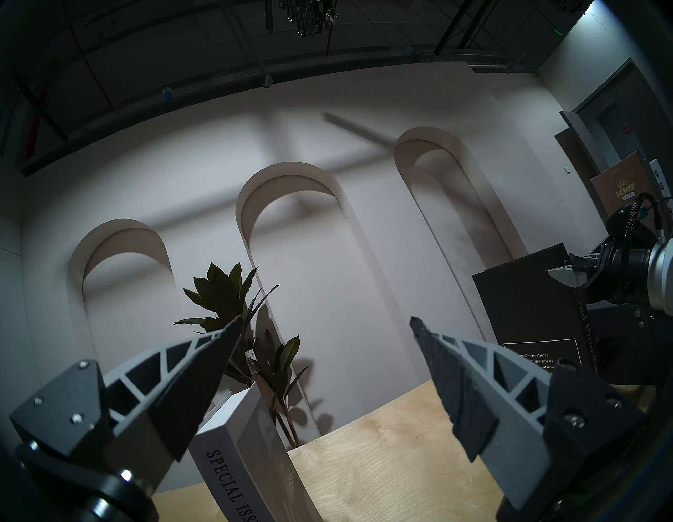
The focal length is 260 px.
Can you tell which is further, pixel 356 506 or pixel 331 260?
pixel 331 260

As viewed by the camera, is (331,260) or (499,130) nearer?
(331,260)

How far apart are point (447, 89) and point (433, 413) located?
2.896 meters

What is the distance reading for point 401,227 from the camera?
6.078ft

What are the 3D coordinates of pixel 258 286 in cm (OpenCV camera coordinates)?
(-45.3, 17.2, 160.6)

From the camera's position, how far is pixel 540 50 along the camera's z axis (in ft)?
9.198

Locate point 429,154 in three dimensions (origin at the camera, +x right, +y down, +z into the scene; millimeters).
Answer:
(937, -989, 2317)

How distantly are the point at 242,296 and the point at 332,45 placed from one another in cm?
430.9

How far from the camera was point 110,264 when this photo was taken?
5.485 ft

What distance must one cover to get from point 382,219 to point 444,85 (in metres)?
1.736

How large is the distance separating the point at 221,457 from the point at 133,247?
206.1cm

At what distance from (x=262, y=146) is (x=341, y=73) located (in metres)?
1.089

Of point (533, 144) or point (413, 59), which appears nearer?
point (413, 59)

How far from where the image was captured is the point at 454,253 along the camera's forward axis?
2078mm

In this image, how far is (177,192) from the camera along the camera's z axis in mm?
1696

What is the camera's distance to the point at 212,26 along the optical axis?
2.677 meters

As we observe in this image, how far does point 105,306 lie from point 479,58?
184.81 inches

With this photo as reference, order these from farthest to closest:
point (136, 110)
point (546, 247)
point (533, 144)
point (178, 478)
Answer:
1. point (533, 144)
2. point (546, 247)
3. point (136, 110)
4. point (178, 478)

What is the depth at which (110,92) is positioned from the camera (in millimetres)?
2741

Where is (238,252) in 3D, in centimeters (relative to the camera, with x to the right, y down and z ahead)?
(-59.6, -4.2, 164.6)

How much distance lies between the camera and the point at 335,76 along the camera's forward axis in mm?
2169

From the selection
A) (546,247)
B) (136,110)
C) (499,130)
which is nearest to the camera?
(136,110)

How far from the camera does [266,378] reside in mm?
1365
